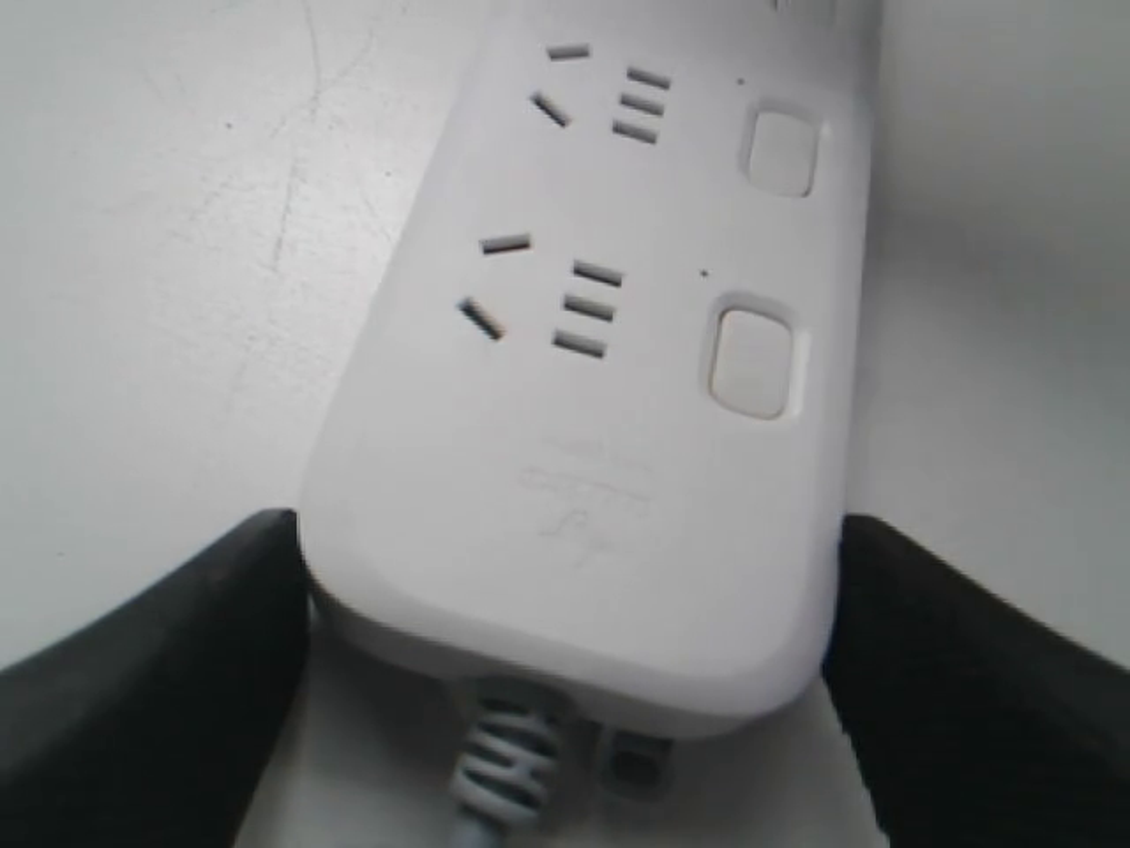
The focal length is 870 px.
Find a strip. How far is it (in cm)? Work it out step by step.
Location: (601, 426)
Edges: (361, 338), (852, 380)
Span in the image = sqrt((852 - 361)**2 + (380 - 338)**2) = 493 px
Physical span ~ 6.4 cm
Depth = focal length * physical span / span in the image = 870 * 6.4 / 493 = 11.3 cm
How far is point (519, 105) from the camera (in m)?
0.127
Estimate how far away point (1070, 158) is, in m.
0.183
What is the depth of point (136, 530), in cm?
12.5
